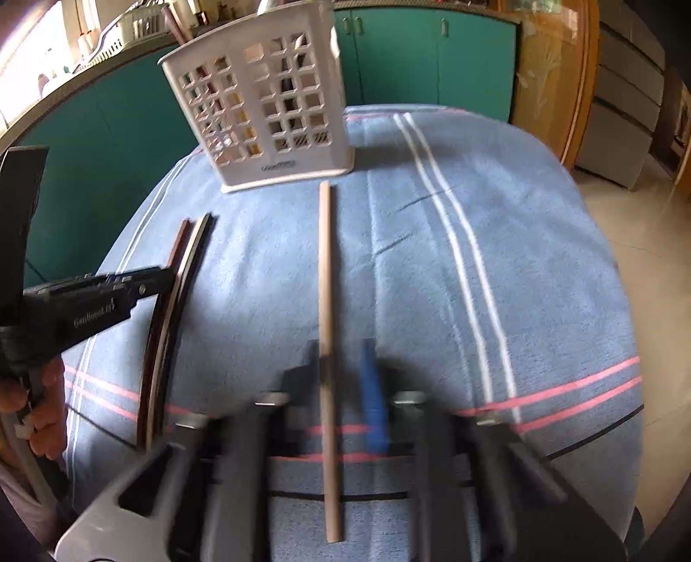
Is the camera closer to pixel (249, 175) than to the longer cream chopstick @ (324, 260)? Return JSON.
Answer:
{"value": false}
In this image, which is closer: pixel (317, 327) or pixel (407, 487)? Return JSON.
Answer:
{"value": "pixel (407, 487)"}
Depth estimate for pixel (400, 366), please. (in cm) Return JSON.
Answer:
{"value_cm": 12.7}
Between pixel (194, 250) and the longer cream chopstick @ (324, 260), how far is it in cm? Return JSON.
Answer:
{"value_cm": 11.5}
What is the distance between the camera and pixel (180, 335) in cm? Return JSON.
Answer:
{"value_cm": 15.6}
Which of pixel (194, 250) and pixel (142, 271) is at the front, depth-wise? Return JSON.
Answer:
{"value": "pixel (142, 271)"}
